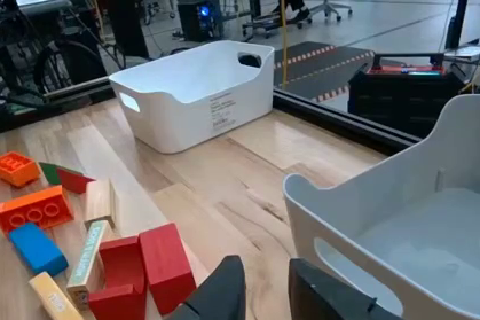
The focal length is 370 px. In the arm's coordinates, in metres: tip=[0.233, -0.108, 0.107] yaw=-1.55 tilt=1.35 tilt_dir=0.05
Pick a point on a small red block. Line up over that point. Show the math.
Small red block: at (172, 285)
Going straight down, the gripper lands: below the picture
Error right in the picture ≈ -0.064 m
Error up in the picture ≈ 0.098 m
Picture right, in the arm's axes = (cos(yaw), sin(yaw)) = (cos(-1.55), sin(-1.55)) = (0.021, -1.000)
Picture up, in the arm's axes = (-sin(yaw), cos(yaw)) = (1.000, 0.021)
Move = error right * picture right + error up * picture up = -0.064 * (0.021, -1.000) + 0.098 * (1.000, 0.021) = (0.097, 0.066) m
New position = tip + move = (0.233, -0.108) + (0.097, 0.066) = (0.330, -0.042) m
Length of the move = sqrt(0.097^2 + 0.066^2) = 0.117 m
Lined up to begin with (within 0.02 m)? 0.117 >= 0.02, so no
